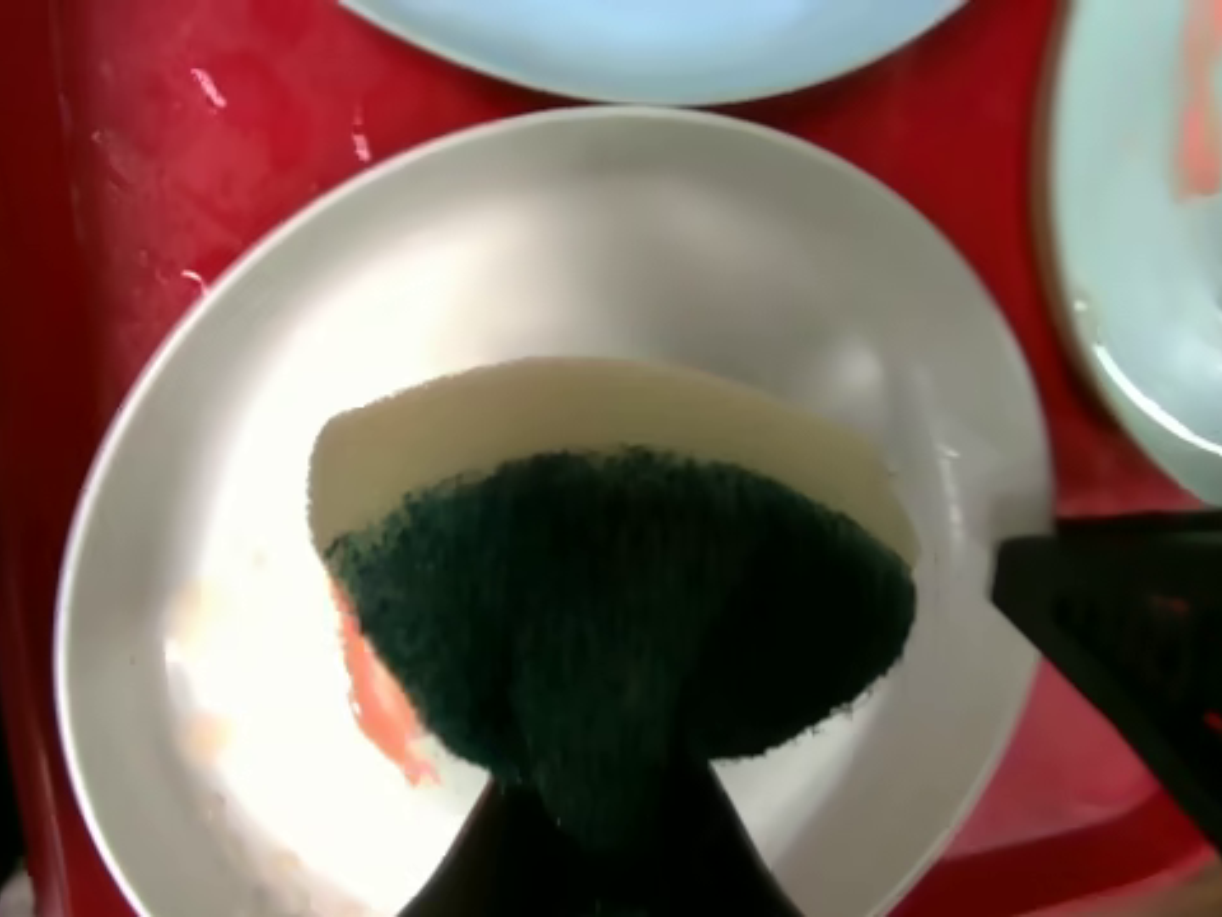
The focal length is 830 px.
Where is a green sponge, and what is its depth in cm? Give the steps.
Pixel: (627, 612)
Opposite edges: (428, 727), (793, 491)
Size in pixels = √((793 - 428)² + (727 - 491)²) = 435 px
True size ≈ 3.7 cm
Depth = focal length × true size / size in pixels = 830 × 3.7 / 435 = 7.1 cm
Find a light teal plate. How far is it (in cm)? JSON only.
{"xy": [663, 52], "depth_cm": 14.1}
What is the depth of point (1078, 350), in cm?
18.1
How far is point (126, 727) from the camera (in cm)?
13.5
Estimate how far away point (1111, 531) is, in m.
0.156
